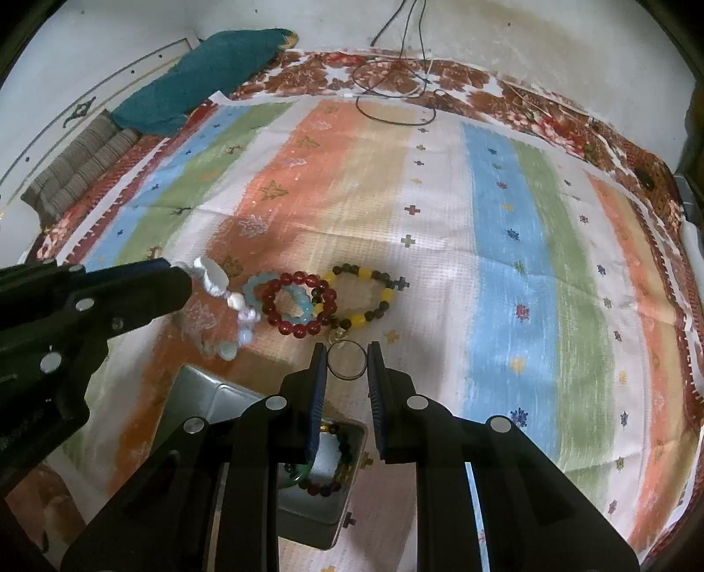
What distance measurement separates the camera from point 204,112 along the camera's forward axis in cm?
51.4

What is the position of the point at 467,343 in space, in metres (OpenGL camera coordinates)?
(0.110, -0.053, -0.237)

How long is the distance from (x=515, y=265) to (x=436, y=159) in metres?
0.219

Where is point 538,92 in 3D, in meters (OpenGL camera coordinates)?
(0.596, 0.622, -0.527)

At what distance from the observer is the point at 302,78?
59.0 centimetres

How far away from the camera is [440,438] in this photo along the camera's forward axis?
62mm

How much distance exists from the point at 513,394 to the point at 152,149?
815 mm

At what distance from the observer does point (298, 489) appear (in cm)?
17.2

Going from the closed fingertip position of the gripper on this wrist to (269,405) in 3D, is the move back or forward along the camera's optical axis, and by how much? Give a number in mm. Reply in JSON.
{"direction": "back", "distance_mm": 54}

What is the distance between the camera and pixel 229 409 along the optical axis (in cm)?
19.7

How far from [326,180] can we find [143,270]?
317mm

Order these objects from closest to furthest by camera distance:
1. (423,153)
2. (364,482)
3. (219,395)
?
1. (364,482)
2. (219,395)
3. (423,153)

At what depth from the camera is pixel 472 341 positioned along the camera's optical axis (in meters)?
0.238

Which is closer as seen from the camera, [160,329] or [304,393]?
[304,393]

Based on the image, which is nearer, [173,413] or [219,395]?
[173,413]

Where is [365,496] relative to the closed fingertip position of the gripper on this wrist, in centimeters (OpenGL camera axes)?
(1.0, -13.0, -4.0)

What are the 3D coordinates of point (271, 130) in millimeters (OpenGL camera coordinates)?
(-152, 301, -440)

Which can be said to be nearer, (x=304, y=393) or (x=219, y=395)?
(x=304, y=393)

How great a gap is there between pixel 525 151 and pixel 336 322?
0.534m

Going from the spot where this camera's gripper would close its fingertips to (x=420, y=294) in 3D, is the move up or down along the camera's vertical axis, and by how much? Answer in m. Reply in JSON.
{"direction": "up", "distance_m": 0.030}

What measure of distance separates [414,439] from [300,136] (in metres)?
0.487

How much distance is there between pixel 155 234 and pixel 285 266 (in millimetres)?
224

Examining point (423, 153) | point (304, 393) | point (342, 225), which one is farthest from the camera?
point (423, 153)

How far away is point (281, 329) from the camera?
9.31 inches

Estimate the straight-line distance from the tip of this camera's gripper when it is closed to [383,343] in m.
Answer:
0.117

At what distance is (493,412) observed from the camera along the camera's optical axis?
20.1 cm

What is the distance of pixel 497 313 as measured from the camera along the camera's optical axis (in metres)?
0.250
